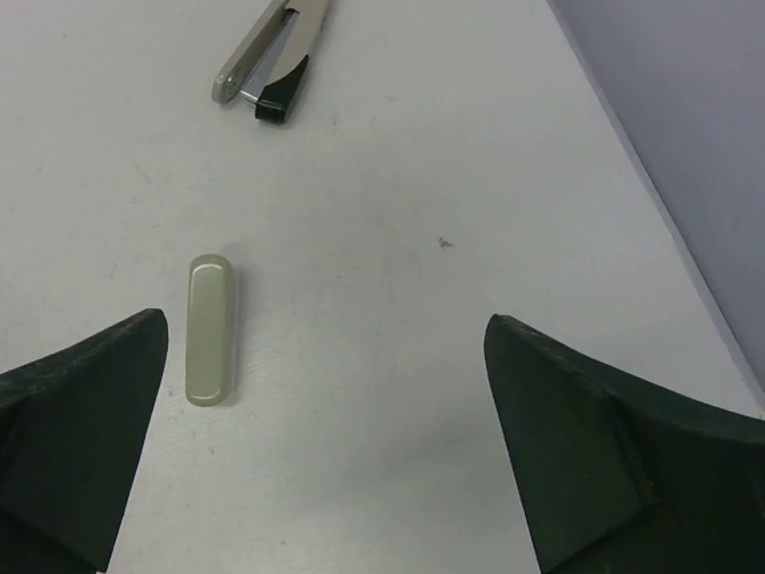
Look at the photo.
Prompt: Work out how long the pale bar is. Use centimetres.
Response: 10.3

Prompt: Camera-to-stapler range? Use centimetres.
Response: 44.2

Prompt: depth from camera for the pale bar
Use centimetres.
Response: 36.0

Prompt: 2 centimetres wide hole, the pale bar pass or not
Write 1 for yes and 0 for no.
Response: 0

